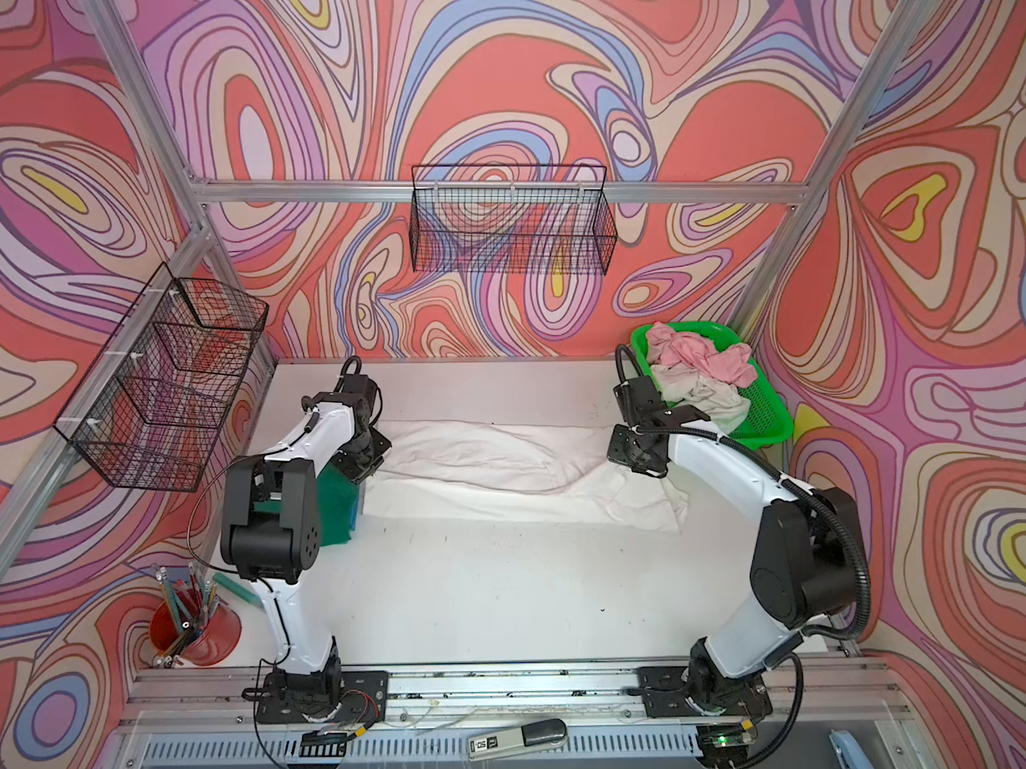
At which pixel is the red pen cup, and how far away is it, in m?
(215, 643), 0.786 m
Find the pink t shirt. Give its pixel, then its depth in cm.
(733, 364), 112.8 cm
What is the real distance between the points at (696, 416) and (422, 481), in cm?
54.0
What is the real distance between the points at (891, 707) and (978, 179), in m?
0.79
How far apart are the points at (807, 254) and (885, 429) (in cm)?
40.6
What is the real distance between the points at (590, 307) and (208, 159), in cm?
87.0
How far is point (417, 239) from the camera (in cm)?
94.2
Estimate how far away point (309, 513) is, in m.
0.53
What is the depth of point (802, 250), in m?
0.98
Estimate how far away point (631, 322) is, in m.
1.20
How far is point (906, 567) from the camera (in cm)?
73.5
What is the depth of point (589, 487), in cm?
96.5
